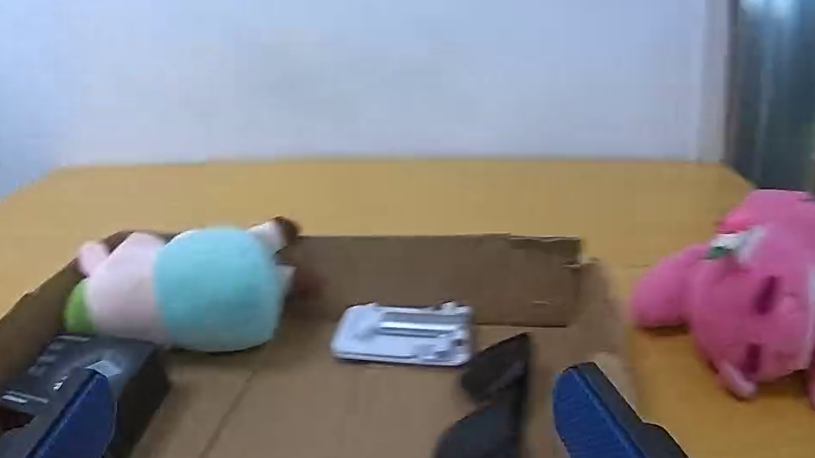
A tight bounding box around the pink plush @ x=761, y=306 must grow to also include the light blue plush @ x=217, y=282. Which side edge has to be pushed outward, the right or left one?
=> Left
If a scanner moves across this frame right to left, which of the light blue plush @ x=217, y=282 or the pink plush @ x=761, y=306 gets scanned earlier?
=> The pink plush
